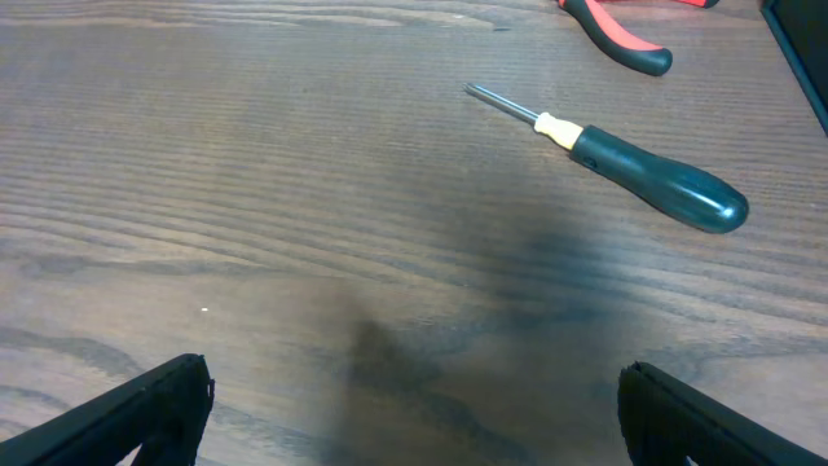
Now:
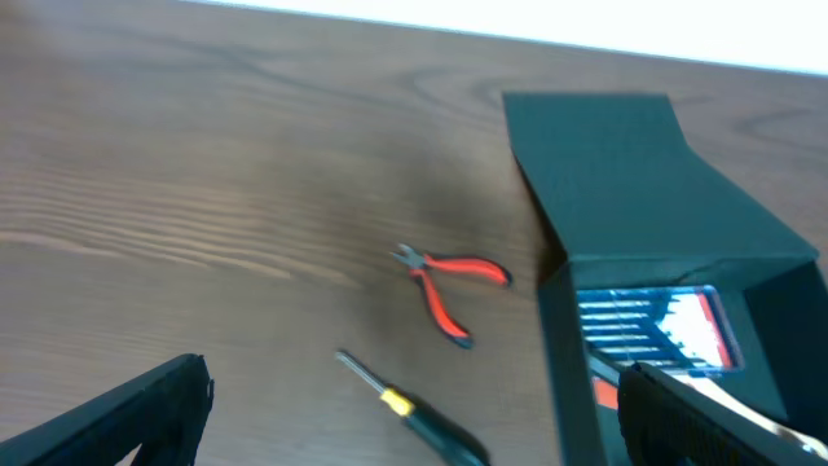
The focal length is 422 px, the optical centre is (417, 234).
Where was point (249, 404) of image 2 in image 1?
[345, 150]
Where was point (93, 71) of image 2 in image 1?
out of view
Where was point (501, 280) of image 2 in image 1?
[697, 2]
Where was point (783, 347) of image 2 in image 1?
out of view
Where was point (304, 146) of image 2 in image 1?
out of view
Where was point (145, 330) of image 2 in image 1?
[220, 87]
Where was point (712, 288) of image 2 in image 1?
out of view
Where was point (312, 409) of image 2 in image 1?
[431, 152]
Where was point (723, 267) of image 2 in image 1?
out of view
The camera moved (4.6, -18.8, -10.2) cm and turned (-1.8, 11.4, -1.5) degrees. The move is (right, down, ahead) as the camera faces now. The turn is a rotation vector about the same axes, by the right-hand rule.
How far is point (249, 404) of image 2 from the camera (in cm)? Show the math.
Same point in image 1: (345, 150)
Lens distortion: small
Corrected for the turn = (345, 150) rotated by (1.8, -11.4, 1.5) degrees = (256, 128)
Shift in y = 128 - 404 = -276 px
Pixels from centre = 128 - 234 = -106 px
Depth = (focal length * move down - pixels from centre * move ahead) / shift = (422 * (-18.8) - (-106) * (-10.2)) / (-276) = (-7933.6 - 1081.2) / (-276) = -9014.8 / (-276) = 32.7 cm
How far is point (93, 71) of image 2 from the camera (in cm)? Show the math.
Same point in image 1: out of view, so can't triangulate
Depth by eye: about 45.6 cm
